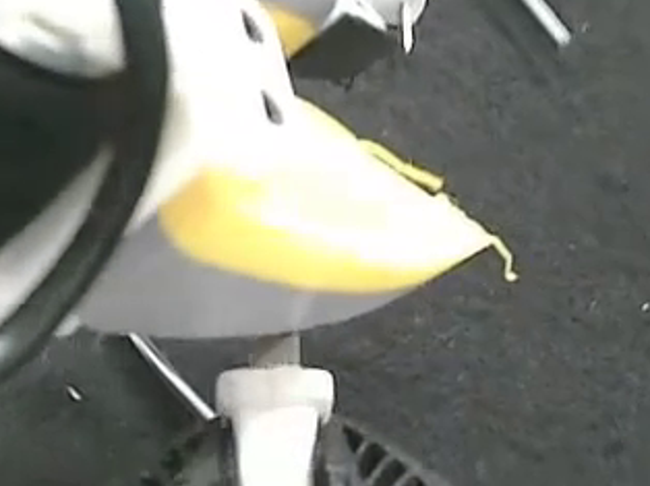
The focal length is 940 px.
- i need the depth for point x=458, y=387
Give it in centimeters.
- It's 23.1 centimeters away.
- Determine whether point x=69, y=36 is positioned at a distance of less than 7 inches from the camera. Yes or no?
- yes
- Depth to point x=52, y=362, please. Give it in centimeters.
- It's about 20.6 centimeters away.
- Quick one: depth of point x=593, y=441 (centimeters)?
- Looks like 23.5 centimeters.
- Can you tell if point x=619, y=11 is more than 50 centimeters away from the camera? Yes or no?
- no
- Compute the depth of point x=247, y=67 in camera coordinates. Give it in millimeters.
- Estimated at 90 millimeters.
